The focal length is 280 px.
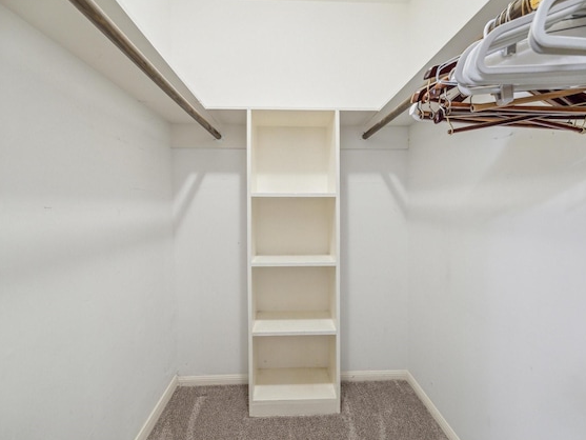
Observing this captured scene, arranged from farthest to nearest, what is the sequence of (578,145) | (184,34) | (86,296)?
(184,34)
(86,296)
(578,145)

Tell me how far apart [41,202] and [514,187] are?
1.59m

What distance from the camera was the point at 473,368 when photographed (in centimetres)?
122

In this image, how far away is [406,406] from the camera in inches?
64.8

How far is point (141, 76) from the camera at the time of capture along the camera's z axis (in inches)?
45.0

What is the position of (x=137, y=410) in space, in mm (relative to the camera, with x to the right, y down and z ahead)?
(-769, 939, 1372)

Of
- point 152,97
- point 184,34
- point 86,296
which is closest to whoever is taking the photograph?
point 86,296

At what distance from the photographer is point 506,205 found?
1.04m

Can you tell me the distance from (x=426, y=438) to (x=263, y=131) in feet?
6.51

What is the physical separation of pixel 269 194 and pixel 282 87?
0.80 m

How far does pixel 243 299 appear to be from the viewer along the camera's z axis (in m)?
1.88

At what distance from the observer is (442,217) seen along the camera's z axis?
1476 millimetres

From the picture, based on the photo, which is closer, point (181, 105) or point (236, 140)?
point (181, 105)

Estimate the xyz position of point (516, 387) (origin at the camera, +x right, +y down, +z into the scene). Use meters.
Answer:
(0.82, 0.62, 1.01)

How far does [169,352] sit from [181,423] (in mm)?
406

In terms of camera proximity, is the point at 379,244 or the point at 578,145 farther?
the point at 379,244

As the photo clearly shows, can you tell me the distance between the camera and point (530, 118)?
639 millimetres

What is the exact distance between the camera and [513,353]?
102 cm

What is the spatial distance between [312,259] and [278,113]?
88cm

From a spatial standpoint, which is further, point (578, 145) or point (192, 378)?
point (192, 378)

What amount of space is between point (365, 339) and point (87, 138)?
6.30ft

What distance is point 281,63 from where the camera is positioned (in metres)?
1.86

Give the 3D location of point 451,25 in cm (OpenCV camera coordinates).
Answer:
(81, -99, 141)
